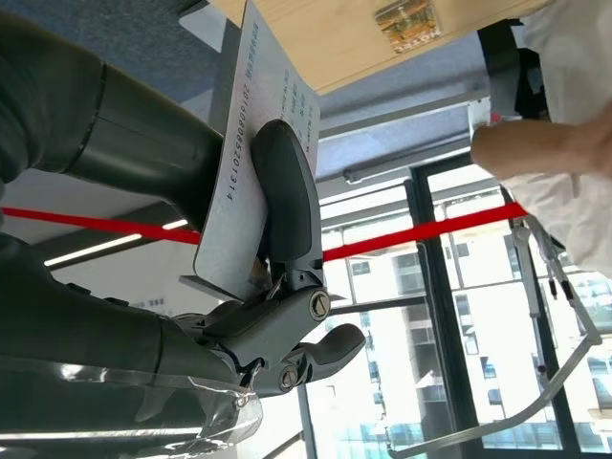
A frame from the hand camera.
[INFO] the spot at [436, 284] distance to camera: 3125 mm
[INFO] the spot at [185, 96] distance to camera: 1880 mm
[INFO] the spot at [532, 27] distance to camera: 724 mm
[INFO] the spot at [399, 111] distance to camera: 2303 mm
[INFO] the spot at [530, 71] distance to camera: 766 mm
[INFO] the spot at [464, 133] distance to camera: 2882 mm
